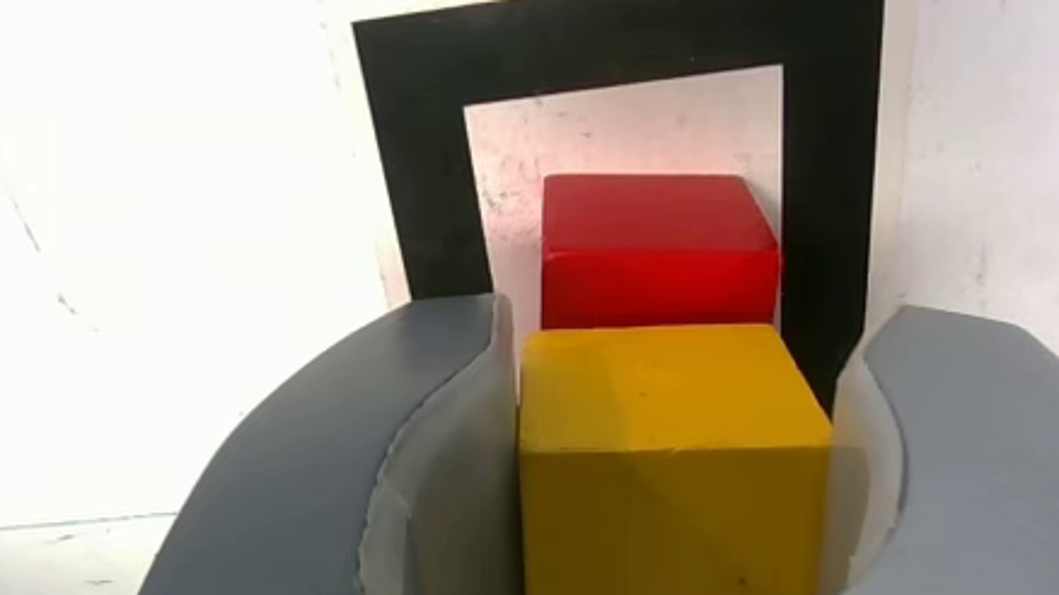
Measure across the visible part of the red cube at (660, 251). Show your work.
True size ~ 3.9 cm
Edge pixels: (542, 251), (777, 251)
Apparent size = 777 - 542 = 235 px
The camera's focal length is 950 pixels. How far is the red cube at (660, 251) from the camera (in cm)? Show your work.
Distance from the camera = focal length * true size / apparent size = 950 * 3.9 / 235 = 15.8 cm
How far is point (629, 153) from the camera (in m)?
0.187
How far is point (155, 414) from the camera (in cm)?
22.4
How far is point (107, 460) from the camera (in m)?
0.232
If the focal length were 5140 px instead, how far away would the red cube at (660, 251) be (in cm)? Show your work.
Distance from the camera = focal length * true size / apparent size = 5140 * 3.9 / 235 = 85.3 cm
